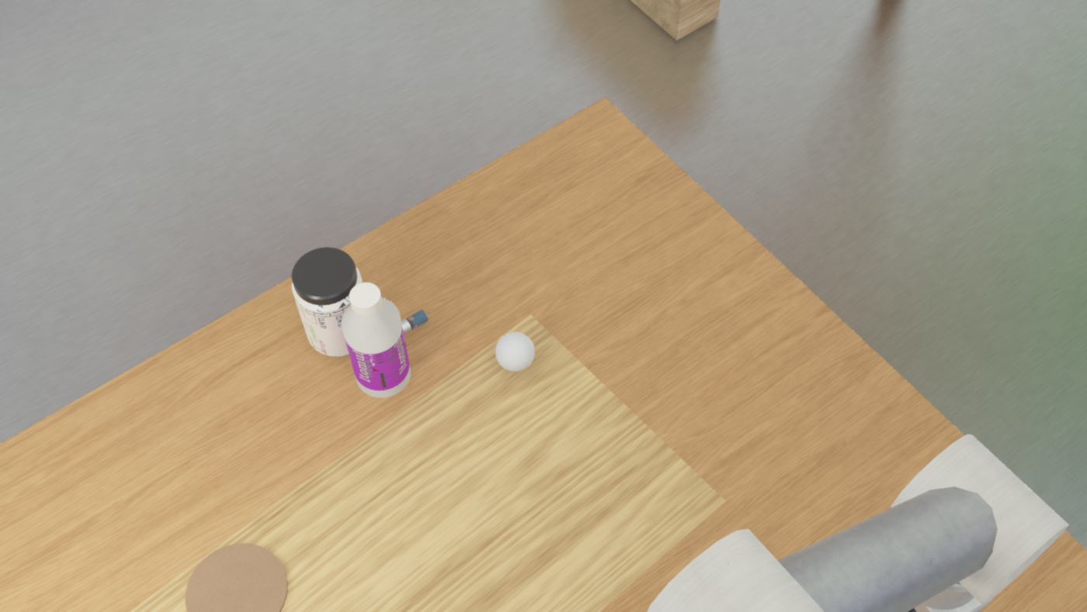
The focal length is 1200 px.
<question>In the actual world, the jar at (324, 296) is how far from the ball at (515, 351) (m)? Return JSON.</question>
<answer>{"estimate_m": 0.21}</answer>
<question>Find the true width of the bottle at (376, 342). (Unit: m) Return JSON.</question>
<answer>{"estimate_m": 0.06}</answer>
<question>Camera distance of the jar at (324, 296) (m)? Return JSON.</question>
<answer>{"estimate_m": 1.21}</answer>
